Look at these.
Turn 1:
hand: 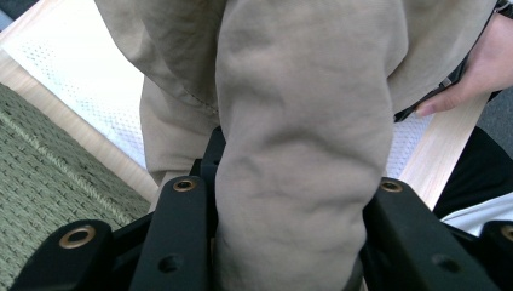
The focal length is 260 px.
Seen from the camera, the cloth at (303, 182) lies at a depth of 0.062 m.
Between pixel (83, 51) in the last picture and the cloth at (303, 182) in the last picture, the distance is 0.409 m.
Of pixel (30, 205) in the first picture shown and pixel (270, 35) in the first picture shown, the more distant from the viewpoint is pixel (30, 205) in the first picture shown.
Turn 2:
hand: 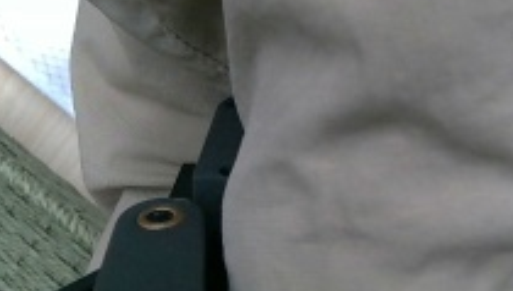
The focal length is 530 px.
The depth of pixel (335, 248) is 0.062 m.
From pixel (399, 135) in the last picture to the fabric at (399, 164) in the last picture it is 0.003 m.
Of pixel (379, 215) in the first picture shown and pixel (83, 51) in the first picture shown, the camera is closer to pixel (379, 215) in the first picture shown.
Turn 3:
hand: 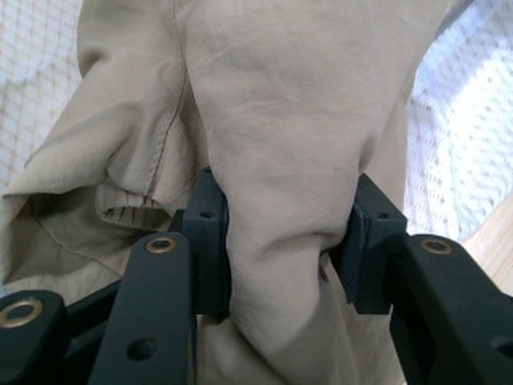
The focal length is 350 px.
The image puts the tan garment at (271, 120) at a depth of 0.074 m.
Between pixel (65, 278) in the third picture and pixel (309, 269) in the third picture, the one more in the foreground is pixel (309, 269) in the third picture.
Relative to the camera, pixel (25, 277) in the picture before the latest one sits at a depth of 0.297 m.
